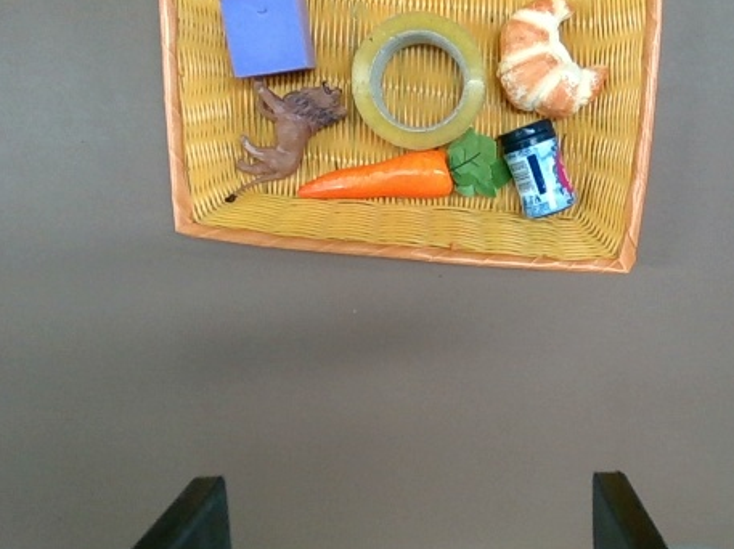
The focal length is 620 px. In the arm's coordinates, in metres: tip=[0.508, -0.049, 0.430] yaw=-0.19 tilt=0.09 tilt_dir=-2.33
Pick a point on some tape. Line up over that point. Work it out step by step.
Tape: pixel (411, 29)
Going straight down, the gripper lands at: (457, 245)
Error right in the image: about -0.035 m
Error up in the image: about 0.178 m
Image right, in the arm's axes = (cos(yaw), sin(yaw)) = (cos(-0.19), sin(-0.19)) = (0.982, -0.189)
Image up, in the arm's axes = (-sin(yaw), cos(yaw)) = (0.189, 0.982)
Move = error right * image right + error up * image up = -0.035 * (0.982, -0.189) + 0.178 * (0.189, 0.982) = (-0.001, 0.181) m
Target = tip + move = (0.508, -0.049) + (-0.001, 0.181) = (0.507, 0.132) m
Distance to move = sqrt((-0.001)^2 + 0.181^2) = 0.181 m
Lined up to begin with (within 0.02 m)? 0.181 >= 0.02, so no
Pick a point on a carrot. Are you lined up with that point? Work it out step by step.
Carrot: pixel (420, 174)
Going straight down, the gripper lands at: (457, 245)
Error right in the image: about -0.032 m
Error up in the image: about 0.059 m
Image right, in the arm's axes = (cos(yaw), sin(yaw)) = (cos(-0.19), sin(-0.19)) = (0.982, -0.189)
Image up, in the arm's axes = (-sin(yaw), cos(yaw)) = (0.189, 0.982)
Move = error right * image right + error up * image up = -0.032 * (0.982, -0.189) + 0.059 * (0.189, 0.982) = (-0.020, 0.064) m
Target = tip + move = (0.508, -0.049) + (-0.020, 0.064) = (0.488, 0.015) m
Distance to move = sqrt((-0.020)^2 + 0.064^2) = 0.067 m
Lined up (within 0.02 m)? 0.067 >= 0.02, so no
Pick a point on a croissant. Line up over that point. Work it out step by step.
Croissant: pixel (543, 82)
Going straight down, the gripper lands at: (457, 245)
Error right in the image: about 0.072 m
Error up in the image: about 0.134 m
Image right, in the arm's axes = (cos(yaw), sin(yaw)) = (cos(-0.19), sin(-0.19)) = (0.982, -0.189)
Image up, in the arm's axes = (-sin(yaw), cos(yaw)) = (0.189, 0.982)
Move = error right * image right + error up * image up = 0.072 * (0.982, -0.189) + 0.134 * (0.189, 0.982) = (0.096, 0.118) m
Target = tip + move = (0.508, -0.049) + (0.096, 0.118) = (0.604, 0.069) m
Distance to move = sqrt(0.096^2 + 0.118^2) = 0.152 m
Lined up to begin with (within 0.02 m)? 0.152 >= 0.02, so no
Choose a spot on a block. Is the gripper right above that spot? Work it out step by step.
Block: pixel (269, 39)
Going straight down, the gripper lands at: (457, 245)
Error right in the image: about -0.148 m
Error up in the image: about 0.169 m
Image right, in the arm's axes = (cos(yaw), sin(yaw)) = (cos(-0.19), sin(-0.19)) = (0.982, -0.189)
Image up, in the arm's axes = (-sin(yaw), cos(yaw)) = (0.189, 0.982)
Move = error right * image right + error up * image up = -0.148 * (0.982, -0.189) + 0.169 * (0.189, 0.982) = (-0.113, 0.194) m
Target = tip + move = (0.508, -0.049) + (-0.113, 0.194) = (0.395, 0.145) m
Distance to move = sqrt((-0.113)^2 + 0.194^2) = 0.225 m
Lined up (within 0.02 m)? 0.225 >= 0.02, so no
